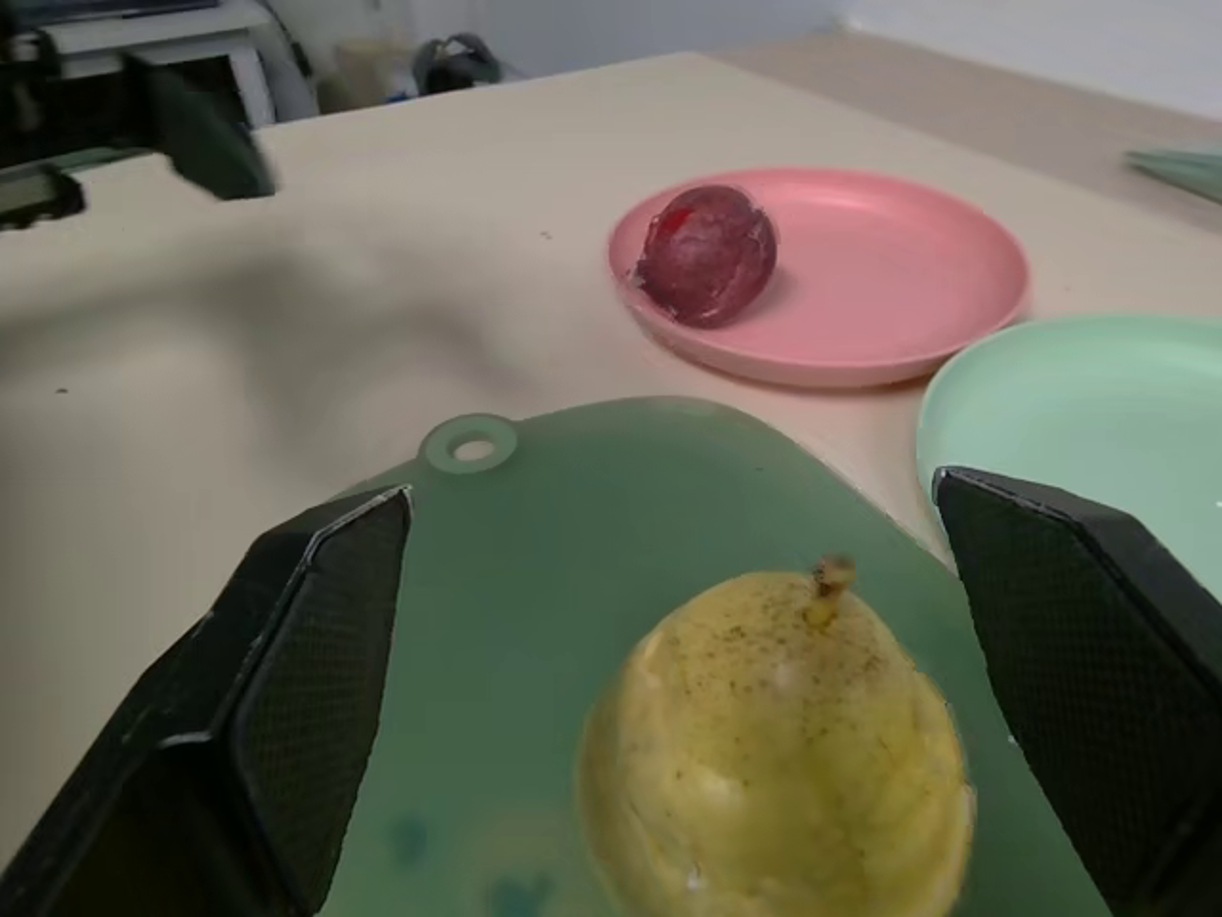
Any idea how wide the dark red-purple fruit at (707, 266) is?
0.060 metres

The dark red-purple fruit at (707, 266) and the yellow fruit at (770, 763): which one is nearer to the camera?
the yellow fruit

